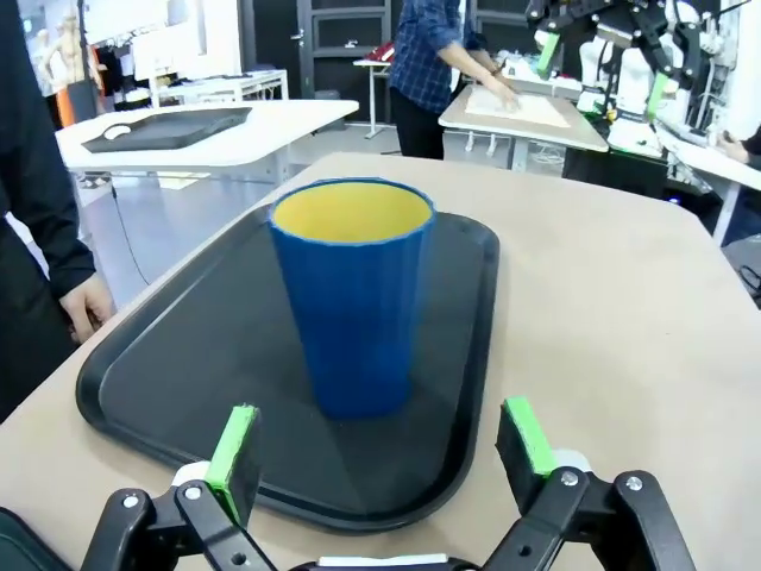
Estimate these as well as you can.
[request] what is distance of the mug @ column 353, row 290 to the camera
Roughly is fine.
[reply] 18 centimetres, roughly.
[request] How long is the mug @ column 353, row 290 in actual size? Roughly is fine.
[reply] Best guess, 13 centimetres.
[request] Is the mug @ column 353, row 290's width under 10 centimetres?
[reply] yes
